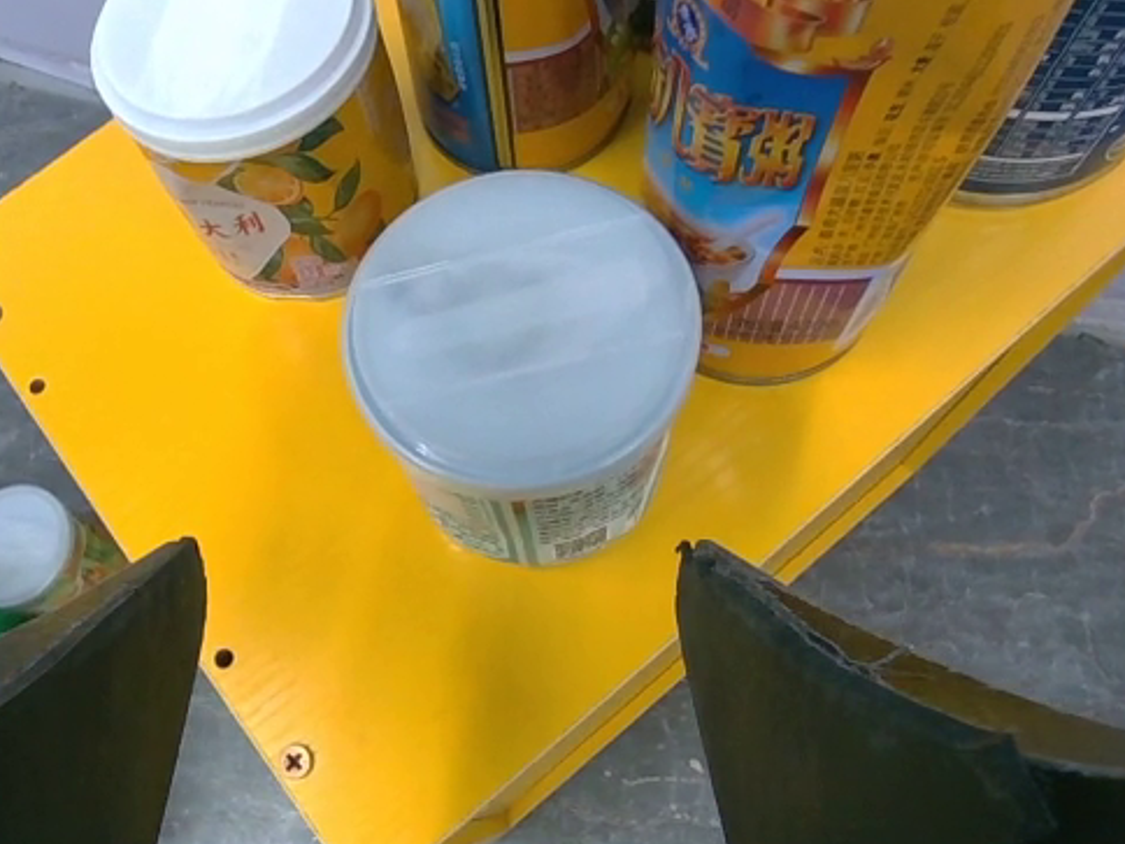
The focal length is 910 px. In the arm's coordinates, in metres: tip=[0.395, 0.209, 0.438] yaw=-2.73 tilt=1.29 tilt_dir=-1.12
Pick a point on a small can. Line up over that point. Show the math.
Small can: at (519, 1)
Spot straight below the gripper: (481, 659)
Error right in the image ~ 0.018 m
Error up in the image ~ 0.132 m
Image right, in the arm's axes = (cos(yaw), sin(yaw)) = (cos(-2.73), sin(-2.73)) = (-0.916, -0.400)
Image up, in the arm's axes = (-sin(yaw), cos(yaw)) = (0.400, -0.916)
Move = error right * image right + error up * image up = 0.018 * (-0.916, -0.400) + 0.132 * (0.400, -0.916) = (0.036, -0.128) m
Target = tip + move = (0.395, 0.209) + (0.036, -0.128) = (0.431, 0.081) m
Length of the move = sqrt(0.036**2 + (-0.128)**2) = 0.133 m
Lined up already (within 0.02 m)? 0.133 >= 0.02, so no
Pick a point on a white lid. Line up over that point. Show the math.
White lid: at (524, 312)
Spot straight below the gripper: (481, 659)
Error right in the image ~ 0.016 m
Error up in the image ~ 0.050 m
Image right, in the arm's axes = (cos(yaw), sin(yaw)) = (cos(-2.73), sin(-2.73)) = (-0.916, -0.400)
Image up, in the arm's axes = (-sin(yaw), cos(yaw)) = (0.400, -0.916)
Move = error right * image right + error up * image up = 0.016 * (-0.916, -0.400) + 0.050 * (0.400, -0.916) = (0.005, -0.052) m
Target = tip + move = (0.395, 0.209) + (0.005, -0.052) = (0.400, 0.157) m
Length of the move = sqrt(0.005**2 + (-0.052)**2) = 0.052 m
Lined up already (within 0.02 m)? 0.052 >= 0.02, so no
